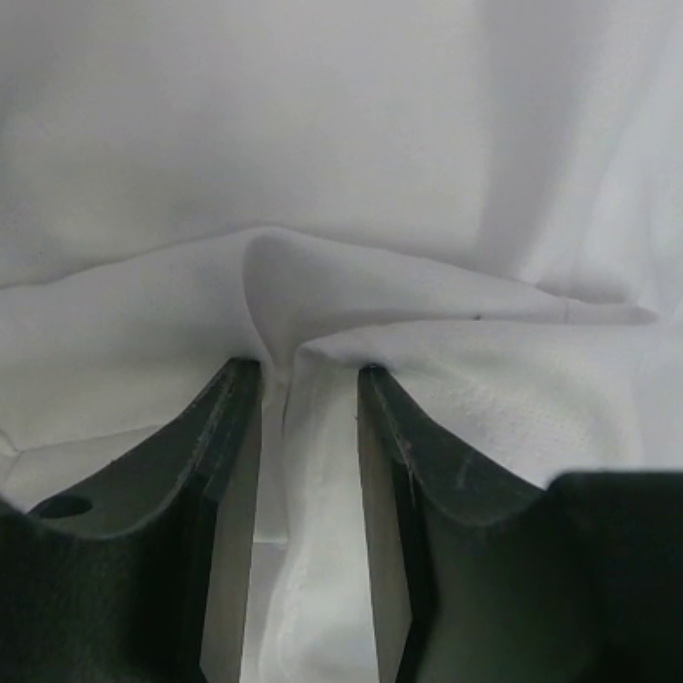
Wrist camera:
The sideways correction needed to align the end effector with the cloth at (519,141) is 46 millimeters right.
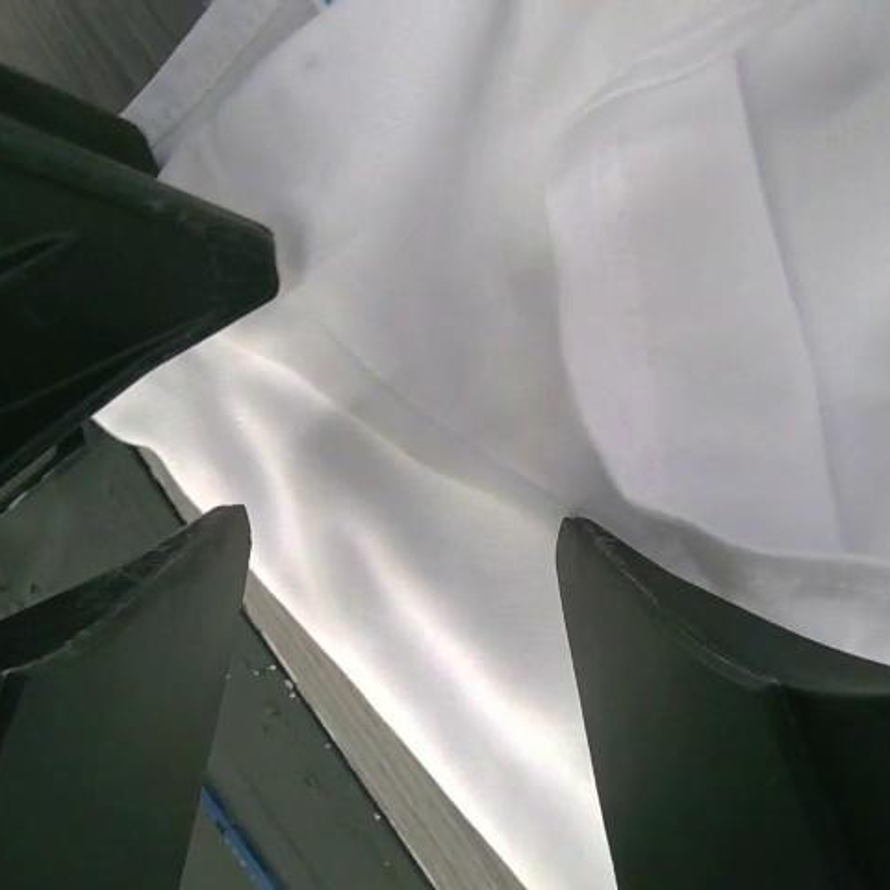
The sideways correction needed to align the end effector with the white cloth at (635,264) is 45 millimeters right.
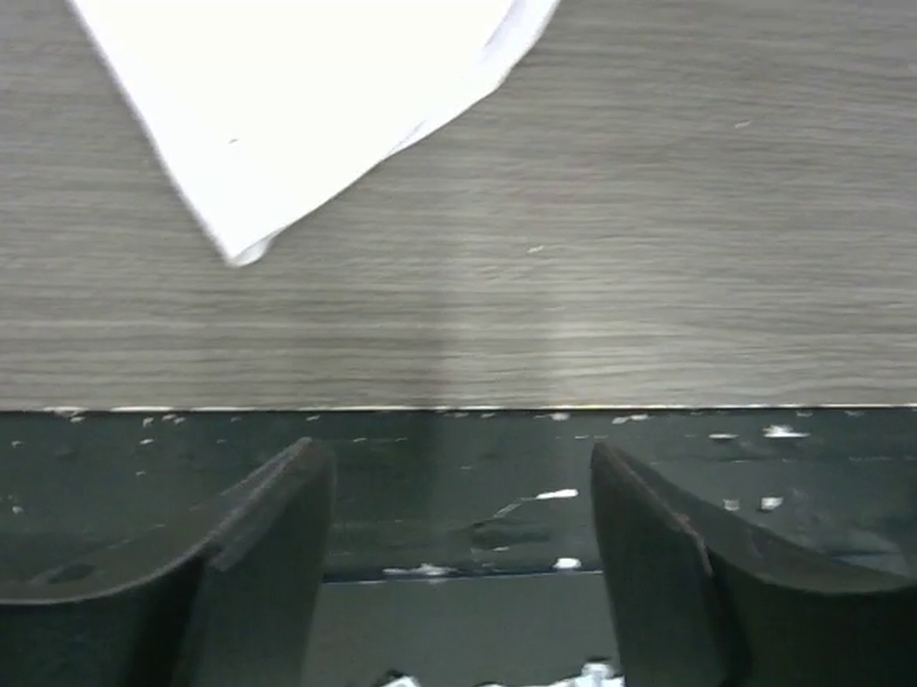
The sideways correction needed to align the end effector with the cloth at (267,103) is 64 millimeters left.
